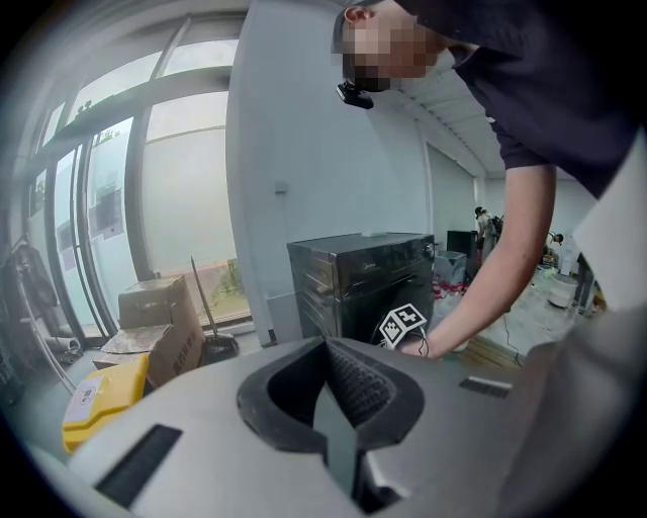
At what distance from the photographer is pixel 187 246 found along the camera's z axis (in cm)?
106.8

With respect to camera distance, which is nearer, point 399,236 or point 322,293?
point 322,293

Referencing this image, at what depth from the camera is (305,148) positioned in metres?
1.059

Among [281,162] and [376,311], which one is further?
[281,162]

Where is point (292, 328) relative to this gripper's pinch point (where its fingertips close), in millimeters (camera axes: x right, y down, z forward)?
(-223, 429, 920)

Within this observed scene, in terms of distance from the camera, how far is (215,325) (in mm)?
1154

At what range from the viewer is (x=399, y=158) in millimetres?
1510

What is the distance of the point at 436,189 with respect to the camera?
215.8 cm

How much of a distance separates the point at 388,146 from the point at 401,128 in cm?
48.6

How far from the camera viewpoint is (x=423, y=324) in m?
0.301

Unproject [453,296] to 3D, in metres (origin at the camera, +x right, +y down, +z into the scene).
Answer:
(1.056, 0.289, 0.991)

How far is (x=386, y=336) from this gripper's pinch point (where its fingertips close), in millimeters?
303

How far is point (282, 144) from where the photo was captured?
982mm

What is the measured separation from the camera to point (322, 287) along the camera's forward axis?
49.6 centimetres

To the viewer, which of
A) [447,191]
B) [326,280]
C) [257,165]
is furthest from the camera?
[447,191]

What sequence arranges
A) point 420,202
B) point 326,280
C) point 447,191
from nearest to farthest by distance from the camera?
point 326,280 → point 420,202 → point 447,191

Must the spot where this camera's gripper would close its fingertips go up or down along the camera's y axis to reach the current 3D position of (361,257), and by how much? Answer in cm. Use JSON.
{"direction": "up", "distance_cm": 6.4}

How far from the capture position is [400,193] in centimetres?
158.9

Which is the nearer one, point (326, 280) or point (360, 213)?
point (326, 280)

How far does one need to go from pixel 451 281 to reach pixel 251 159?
7.358 ft

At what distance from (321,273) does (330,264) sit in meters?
0.072

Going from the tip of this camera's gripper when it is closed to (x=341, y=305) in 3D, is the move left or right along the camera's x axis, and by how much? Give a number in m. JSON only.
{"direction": "right", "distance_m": 0.044}

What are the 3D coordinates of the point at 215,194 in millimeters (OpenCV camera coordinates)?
(-923, -576, 1097)

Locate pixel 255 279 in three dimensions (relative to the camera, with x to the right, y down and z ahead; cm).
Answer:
(-50.2, 13.8, 107.6)

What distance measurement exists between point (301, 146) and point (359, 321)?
1.291m

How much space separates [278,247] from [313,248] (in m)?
0.660

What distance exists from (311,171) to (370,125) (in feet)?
3.106
